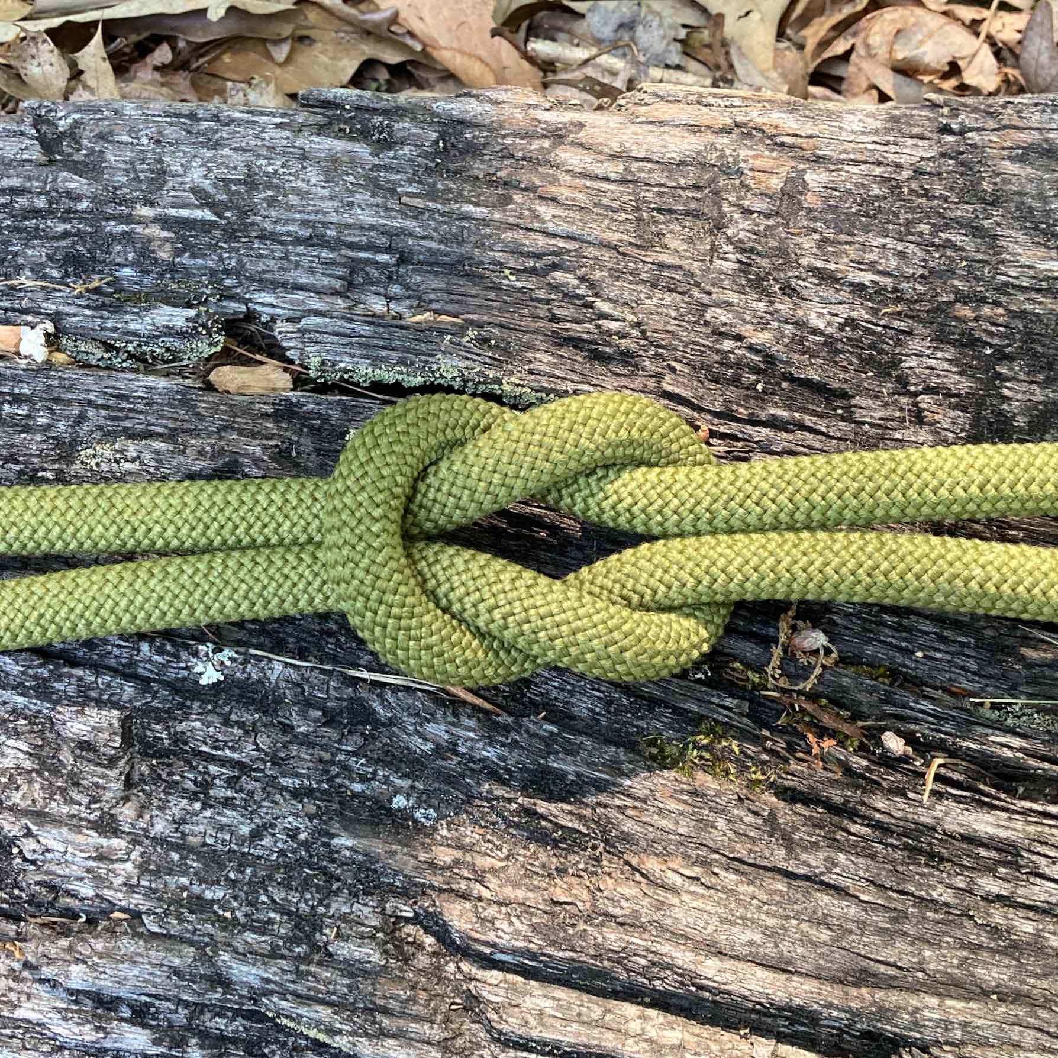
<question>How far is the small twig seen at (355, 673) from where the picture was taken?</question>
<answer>around 7.2 inches</answer>
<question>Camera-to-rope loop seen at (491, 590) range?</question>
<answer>around 6.8 inches</answer>
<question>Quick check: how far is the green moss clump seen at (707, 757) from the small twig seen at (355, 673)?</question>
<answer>around 2.1 inches</answer>
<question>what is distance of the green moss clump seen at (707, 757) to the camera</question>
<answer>around 7.2 inches</answer>
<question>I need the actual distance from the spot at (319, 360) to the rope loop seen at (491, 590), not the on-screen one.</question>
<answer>around 1.8 inches</answer>
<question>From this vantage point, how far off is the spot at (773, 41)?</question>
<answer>around 9.3 inches</answer>
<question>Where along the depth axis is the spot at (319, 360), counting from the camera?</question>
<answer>around 7.3 inches</answer>
